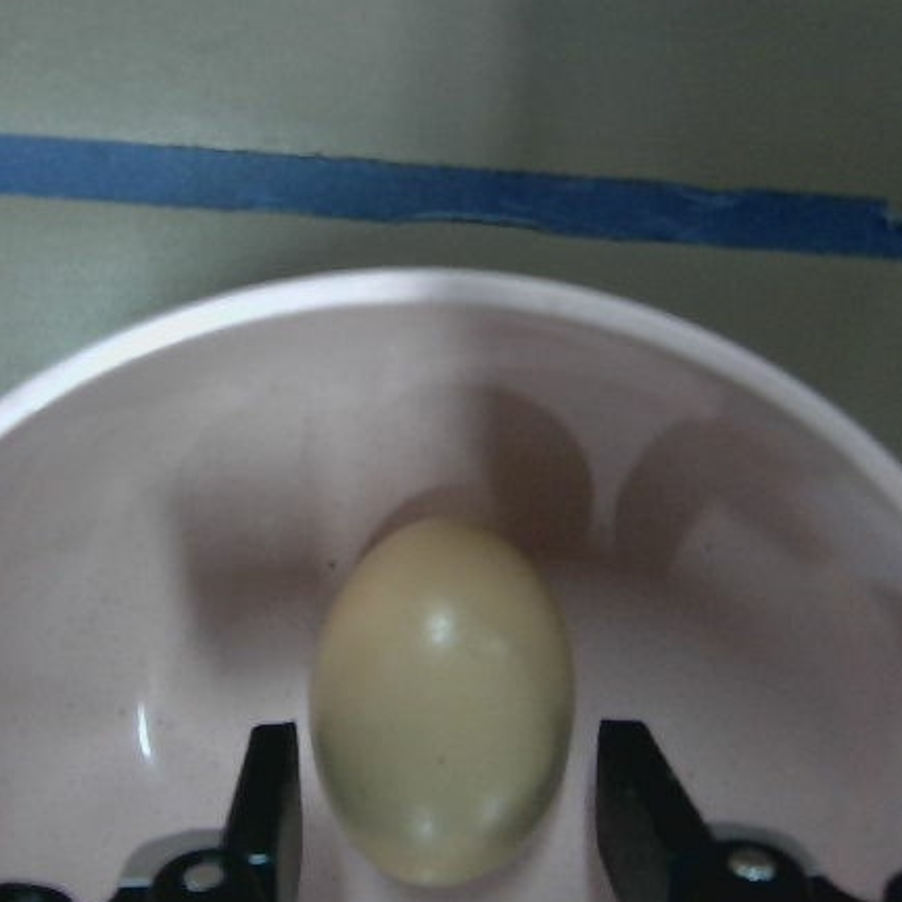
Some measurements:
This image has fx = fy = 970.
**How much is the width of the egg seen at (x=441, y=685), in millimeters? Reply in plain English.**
The true width of the egg seen at (x=441, y=685) is 40 millimeters.

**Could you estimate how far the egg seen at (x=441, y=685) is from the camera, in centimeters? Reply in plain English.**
The egg seen at (x=441, y=685) sits 14.2 centimeters from the camera.

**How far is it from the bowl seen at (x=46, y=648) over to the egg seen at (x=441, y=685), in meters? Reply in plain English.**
The bowl seen at (x=46, y=648) and the egg seen at (x=441, y=685) are 0.063 meters apart.

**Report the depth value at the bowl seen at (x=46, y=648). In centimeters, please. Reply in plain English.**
The z-distance from the camera to the bowl seen at (x=46, y=648) is 15.3 centimeters.

